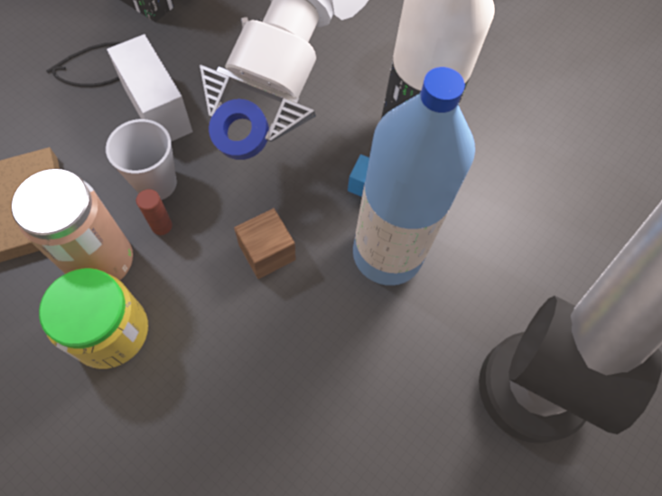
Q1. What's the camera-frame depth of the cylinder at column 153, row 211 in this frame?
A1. Its depth is about 64.8 centimetres.

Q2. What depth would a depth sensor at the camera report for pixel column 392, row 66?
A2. 63.5 centimetres from the camera.

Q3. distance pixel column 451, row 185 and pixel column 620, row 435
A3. They're about 36.6 centimetres apart.

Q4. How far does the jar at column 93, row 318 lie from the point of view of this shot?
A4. Estimated at 56.0 centimetres.

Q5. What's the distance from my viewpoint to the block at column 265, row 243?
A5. 64.7 centimetres.

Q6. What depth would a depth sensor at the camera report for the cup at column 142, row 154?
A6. That's 71.1 centimetres.

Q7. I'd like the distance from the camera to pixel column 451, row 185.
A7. It's about 48.2 centimetres away.

